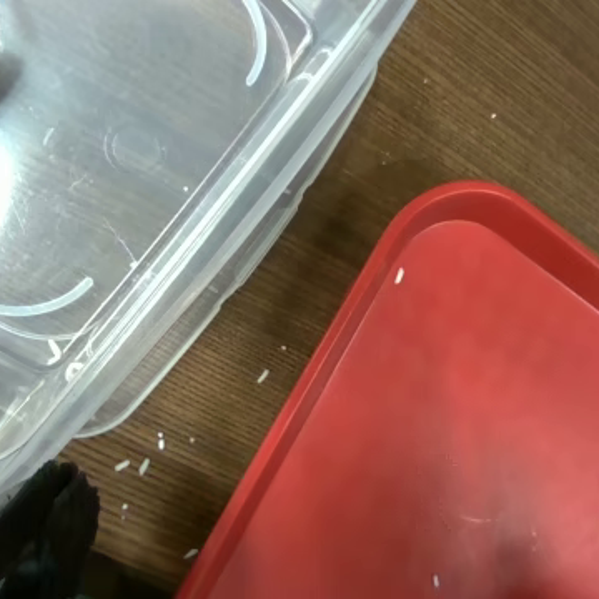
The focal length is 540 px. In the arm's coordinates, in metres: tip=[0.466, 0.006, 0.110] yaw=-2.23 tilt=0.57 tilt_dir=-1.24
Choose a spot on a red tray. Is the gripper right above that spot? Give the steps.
Red tray: pixel (504, 375)
Where the gripper would land: (245, 391)
Offset right in the image ~ 0.116 m
Offset up in the image ~ 0.002 m
Image right, in the arm's axes = (cos(yaw), sin(yaw)) = (cos(-2.23), sin(-2.23)) = (-0.612, -0.790)
Image up, in the arm's axes = (-sin(yaw), cos(yaw)) = (0.790, -0.612)
Move = offset right * image right + offset up * image up = 0.116 * (-0.612, -0.790) + 0.002 * (0.790, -0.612) = (-0.069, -0.093) m
New position = tip + move = (0.466, 0.006) + (-0.069, -0.093) = (0.397, -0.087) m
Distance to move = sqrt((-0.069)**2 + (-0.093)**2) = 0.116 m
Lined up (within 0.02 m)? 0.116 >= 0.02, so no
